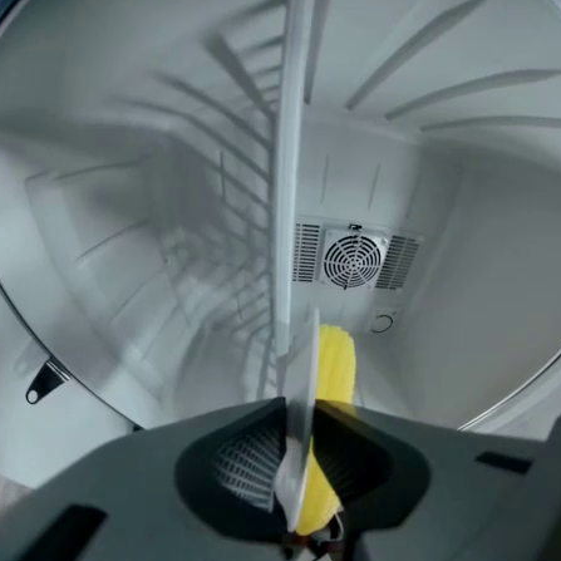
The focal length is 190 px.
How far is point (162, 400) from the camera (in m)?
0.213
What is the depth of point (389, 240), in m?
0.241
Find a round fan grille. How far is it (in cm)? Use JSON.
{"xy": [352, 261], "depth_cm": 25.4}
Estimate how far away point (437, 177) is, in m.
0.182
